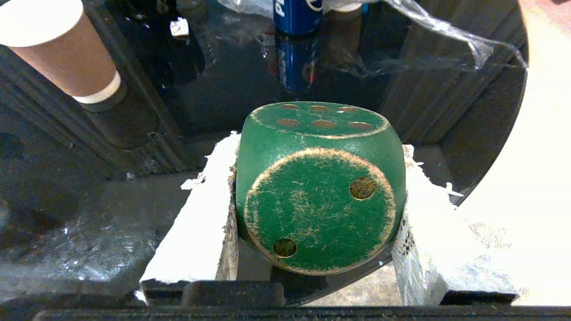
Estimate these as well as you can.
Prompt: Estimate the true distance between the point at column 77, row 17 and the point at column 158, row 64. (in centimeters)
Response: About 10.5 centimeters

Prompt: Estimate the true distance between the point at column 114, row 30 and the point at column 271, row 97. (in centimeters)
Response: About 25.5 centimeters

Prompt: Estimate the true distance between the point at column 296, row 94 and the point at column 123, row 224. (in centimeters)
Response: About 22.7 centimeters

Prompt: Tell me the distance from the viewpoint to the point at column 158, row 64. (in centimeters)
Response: About 36.7 centimeters

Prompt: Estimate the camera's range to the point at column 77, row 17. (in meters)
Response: About 0.268 meters

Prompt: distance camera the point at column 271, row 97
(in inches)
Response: About 13.3 inches

